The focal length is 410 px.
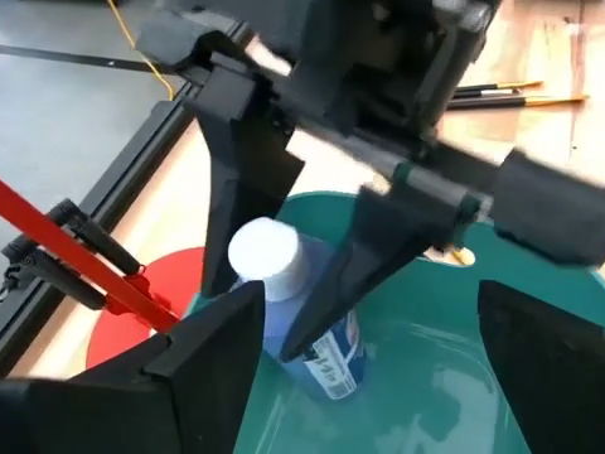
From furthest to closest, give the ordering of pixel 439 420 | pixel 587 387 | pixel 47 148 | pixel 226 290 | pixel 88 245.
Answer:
pixel 47 148, pixel 439 420, pixel 88 245, pixel 226 290, pixel 587 387

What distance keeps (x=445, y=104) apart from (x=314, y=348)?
0.389 ft

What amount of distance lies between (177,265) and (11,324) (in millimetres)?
144

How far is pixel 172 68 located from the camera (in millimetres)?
154

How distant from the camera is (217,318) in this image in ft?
0.274

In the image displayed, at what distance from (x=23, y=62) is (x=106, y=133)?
38.24 inches

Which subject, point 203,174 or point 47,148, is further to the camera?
point 47,148

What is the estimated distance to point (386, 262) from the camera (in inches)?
5.06

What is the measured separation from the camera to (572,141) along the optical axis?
13.78 inches

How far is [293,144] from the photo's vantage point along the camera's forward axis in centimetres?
42.0

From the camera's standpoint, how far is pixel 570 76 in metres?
0.395

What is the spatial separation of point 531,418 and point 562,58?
0.460 metres

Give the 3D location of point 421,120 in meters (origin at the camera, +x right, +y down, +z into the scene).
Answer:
(0.038, -0.034, 0.128)

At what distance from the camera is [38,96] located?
2157 millimetres

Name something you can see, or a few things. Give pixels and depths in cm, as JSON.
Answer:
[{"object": "teal bin", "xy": [435, 366], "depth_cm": 27.1}]

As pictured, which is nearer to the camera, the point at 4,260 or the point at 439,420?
the point at 439,420

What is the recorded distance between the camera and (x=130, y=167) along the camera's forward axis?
1.395 feet

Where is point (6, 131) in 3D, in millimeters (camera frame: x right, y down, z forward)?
(-1393, -450, 2038)
